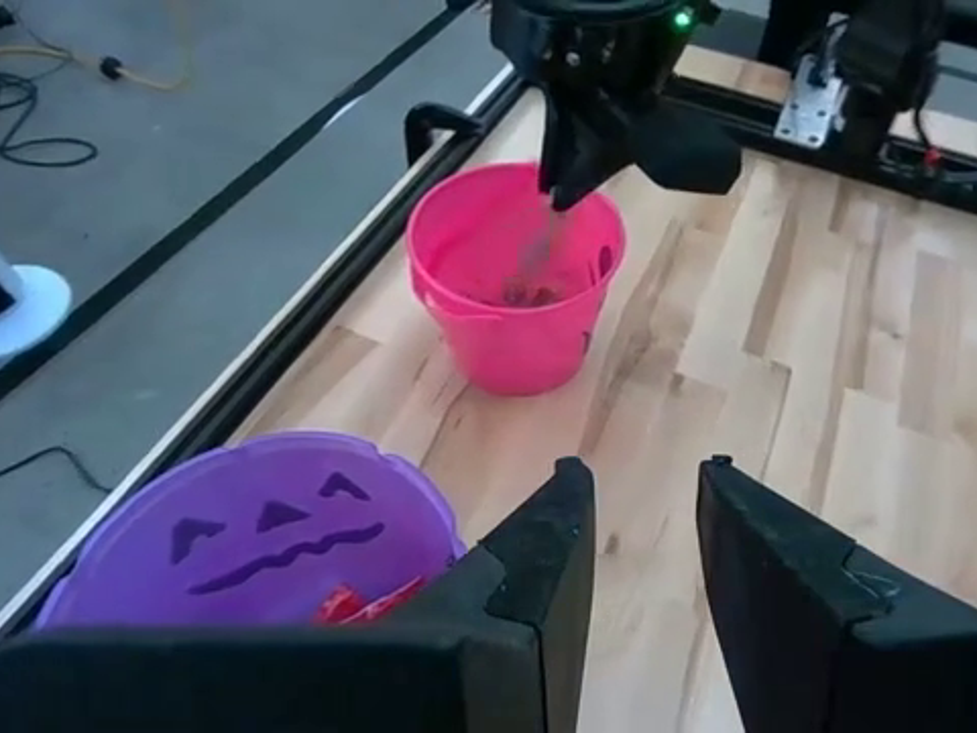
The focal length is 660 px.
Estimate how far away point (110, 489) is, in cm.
131.8
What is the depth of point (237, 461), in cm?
31.2
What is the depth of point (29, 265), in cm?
161.4
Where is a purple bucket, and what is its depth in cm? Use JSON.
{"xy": [294, 516], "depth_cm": 35.7}
